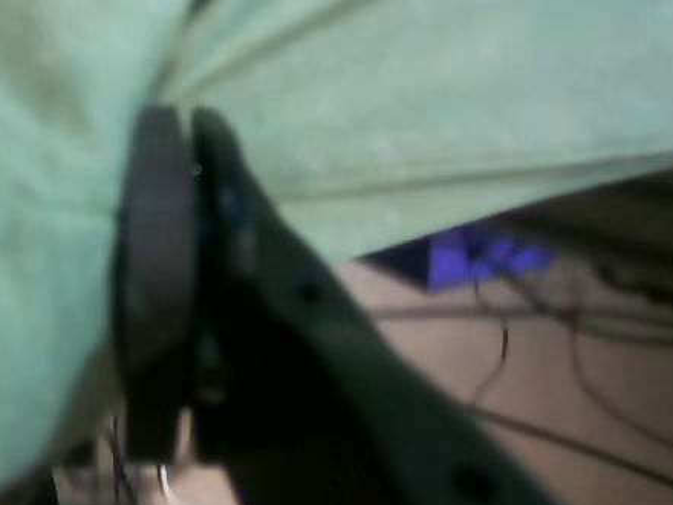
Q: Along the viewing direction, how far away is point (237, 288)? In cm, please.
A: The depth of point (237, 288) is 9.3cm.
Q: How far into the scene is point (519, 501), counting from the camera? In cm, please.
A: The camera sees point (519, 501) at a depth of 7.0cm.
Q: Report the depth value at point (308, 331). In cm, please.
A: The distance from the camera to point (308, 331) is 8.3cm.
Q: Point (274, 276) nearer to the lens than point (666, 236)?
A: Yes.
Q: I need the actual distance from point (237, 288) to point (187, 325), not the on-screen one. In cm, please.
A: Measured in 3D, the distance from point (237, 288) to point (187, 325) is 0.8cm.
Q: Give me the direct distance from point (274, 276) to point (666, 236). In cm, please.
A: Point (274, 276) and point (666, 236) sit about 36.8cm from each other.
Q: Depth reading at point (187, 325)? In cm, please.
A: Relative to the camera, point (187, 325) sits at a depth of 9.6cm.
